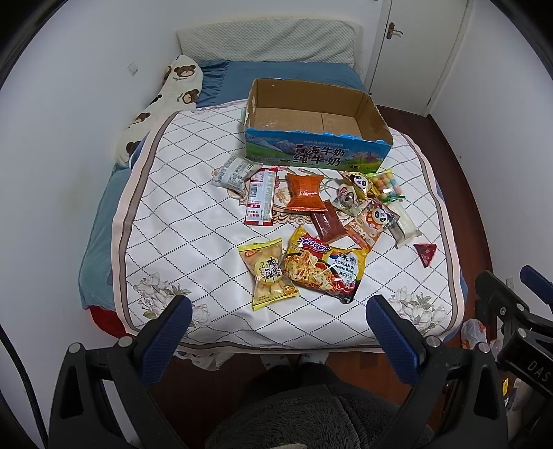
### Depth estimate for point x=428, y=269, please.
About 43.4 cm from the camera.

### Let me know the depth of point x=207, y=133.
Roughly 52.1 cm from the viewpoint.

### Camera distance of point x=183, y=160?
Approximately 47.6 cm.

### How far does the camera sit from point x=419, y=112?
Point x=419, y=112 sits about 189.8 cm away.

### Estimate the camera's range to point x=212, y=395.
The depth is 92.4 cm.

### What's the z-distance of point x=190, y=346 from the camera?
Close to 40.9 cm.

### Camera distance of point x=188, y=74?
Point x=188, y=74 sits about 111.7 cm away.

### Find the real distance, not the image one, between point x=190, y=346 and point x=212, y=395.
They're about 90.1 cm apart.

